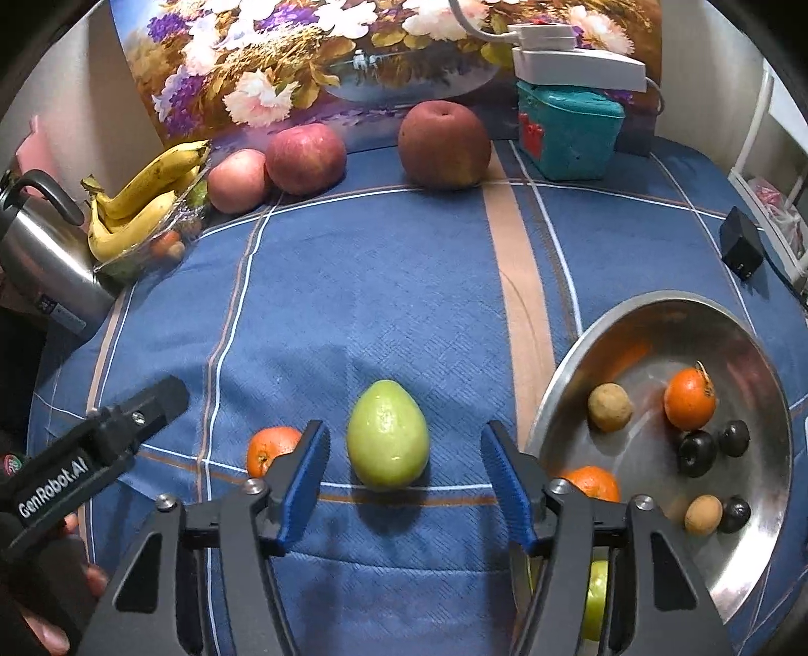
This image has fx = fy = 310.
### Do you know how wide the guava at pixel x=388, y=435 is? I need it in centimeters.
3.7 centimeters

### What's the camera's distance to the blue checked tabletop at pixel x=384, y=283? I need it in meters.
0.195 meters

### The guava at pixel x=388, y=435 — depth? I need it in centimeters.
12.8 centimeters

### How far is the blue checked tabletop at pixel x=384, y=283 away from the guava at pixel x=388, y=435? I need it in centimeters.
10.4 centimeters

